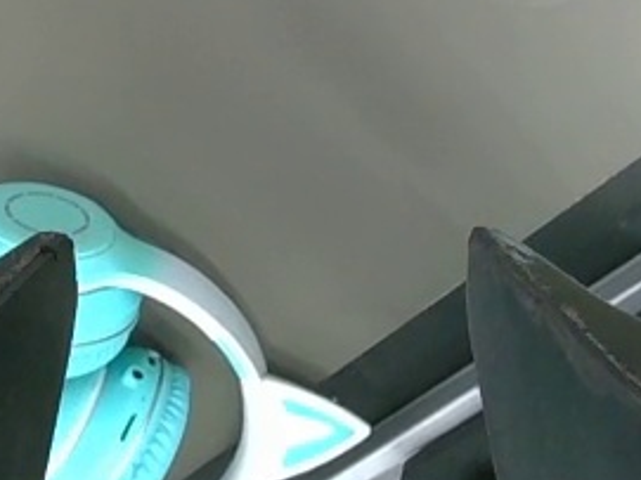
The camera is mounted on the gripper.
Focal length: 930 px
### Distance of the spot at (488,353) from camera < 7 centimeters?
No.

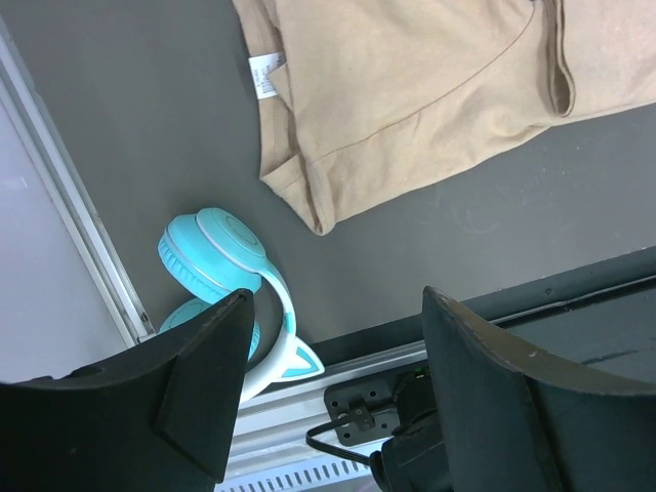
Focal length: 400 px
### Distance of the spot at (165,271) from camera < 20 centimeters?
No.

